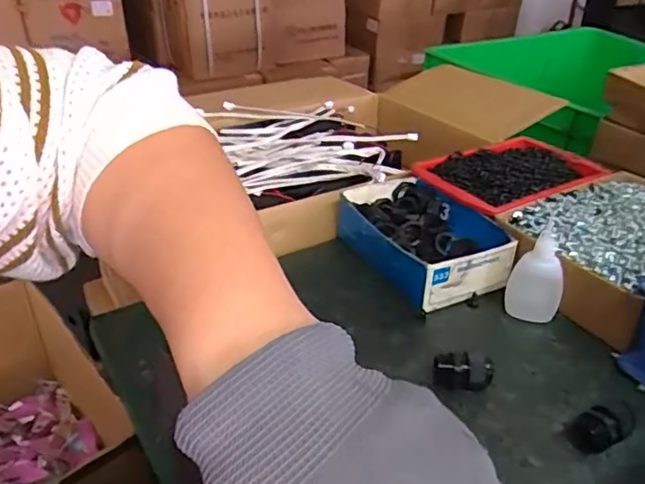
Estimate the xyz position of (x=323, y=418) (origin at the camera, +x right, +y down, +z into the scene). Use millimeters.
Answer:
(0, 50, 165)

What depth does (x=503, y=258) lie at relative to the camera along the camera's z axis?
51.7 centimetres

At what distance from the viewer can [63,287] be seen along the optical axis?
33.81 inches

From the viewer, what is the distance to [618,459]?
388 mm

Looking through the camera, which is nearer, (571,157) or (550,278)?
(550,278)

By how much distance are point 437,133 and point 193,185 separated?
613 millimetres

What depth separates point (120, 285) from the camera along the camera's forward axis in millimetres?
804

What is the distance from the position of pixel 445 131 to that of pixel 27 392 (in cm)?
77.8

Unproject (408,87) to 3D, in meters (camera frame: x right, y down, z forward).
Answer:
(0.150, -0.268, 0.985)

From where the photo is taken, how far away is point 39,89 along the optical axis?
9.96 inches

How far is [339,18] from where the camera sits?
7.931 ft

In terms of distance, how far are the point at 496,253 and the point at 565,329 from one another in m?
0.088

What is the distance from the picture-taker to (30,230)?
26.2 cm

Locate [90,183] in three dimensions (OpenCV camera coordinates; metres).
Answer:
(-0.106, -0.027, 0.264)

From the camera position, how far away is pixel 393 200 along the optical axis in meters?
0.624

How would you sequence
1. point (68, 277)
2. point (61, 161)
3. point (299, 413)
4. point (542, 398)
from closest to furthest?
point (299, 413)
point (61, 161)
point (542, 398)
point (68, 277)

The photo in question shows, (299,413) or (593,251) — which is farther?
(593,251)

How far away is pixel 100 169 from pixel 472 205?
401mm

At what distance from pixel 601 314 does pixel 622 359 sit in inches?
1.57

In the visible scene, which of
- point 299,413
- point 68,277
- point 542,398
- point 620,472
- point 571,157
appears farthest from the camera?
point 68,277

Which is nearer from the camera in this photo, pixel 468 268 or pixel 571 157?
pixel 468 268

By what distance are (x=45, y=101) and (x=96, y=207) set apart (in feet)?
0.167

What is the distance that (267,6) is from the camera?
2183 millimetres
